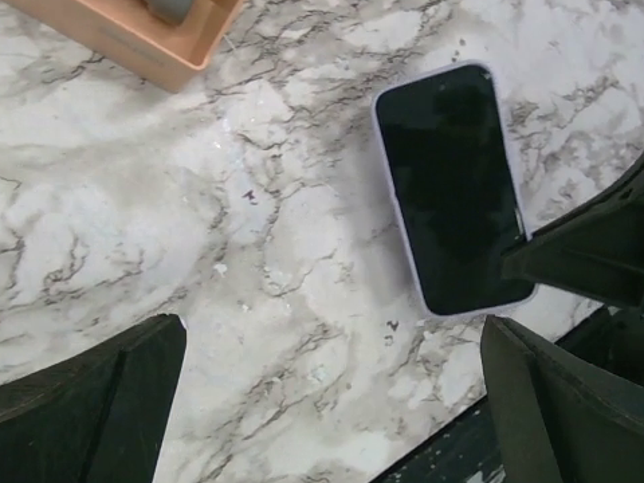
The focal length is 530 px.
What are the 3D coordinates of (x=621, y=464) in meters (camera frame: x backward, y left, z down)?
(-0.070, -0.042, 0.031)

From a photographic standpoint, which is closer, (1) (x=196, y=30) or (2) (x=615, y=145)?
(1) (x=196, y=30)

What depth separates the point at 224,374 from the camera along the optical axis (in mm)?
306

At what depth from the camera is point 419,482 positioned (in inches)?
14.90

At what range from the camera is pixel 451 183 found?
1.034 ft

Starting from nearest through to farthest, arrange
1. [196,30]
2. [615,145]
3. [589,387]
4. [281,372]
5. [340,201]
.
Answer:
[589,387], [196,30], [281,372], [340,201], [615,145]

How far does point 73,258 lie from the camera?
10.61 inches

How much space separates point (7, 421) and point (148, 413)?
1.99 inches

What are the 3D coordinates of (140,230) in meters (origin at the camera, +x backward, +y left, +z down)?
(-0.286, 0.096, -0.006)

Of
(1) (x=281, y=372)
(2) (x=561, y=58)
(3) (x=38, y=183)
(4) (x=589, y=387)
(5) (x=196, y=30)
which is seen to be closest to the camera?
(4) (x=589, y=387)

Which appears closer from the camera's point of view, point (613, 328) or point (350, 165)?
point (350, 165)

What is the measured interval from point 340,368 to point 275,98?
0.583 feet

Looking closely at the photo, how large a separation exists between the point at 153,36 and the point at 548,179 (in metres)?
0.35

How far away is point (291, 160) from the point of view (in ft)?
1.10

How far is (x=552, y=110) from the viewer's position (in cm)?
47.5

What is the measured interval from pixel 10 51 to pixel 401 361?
293 millimetres

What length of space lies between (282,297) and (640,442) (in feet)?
0.89

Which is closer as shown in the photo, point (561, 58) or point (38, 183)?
point (38, 183)

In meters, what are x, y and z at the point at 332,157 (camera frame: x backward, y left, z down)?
(-0.350, -0.007, -0.055)

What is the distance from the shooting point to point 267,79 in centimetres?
32.9

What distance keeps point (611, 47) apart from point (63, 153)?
52.6cm

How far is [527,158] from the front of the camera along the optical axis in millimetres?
454

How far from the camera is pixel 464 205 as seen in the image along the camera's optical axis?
12.48 inches
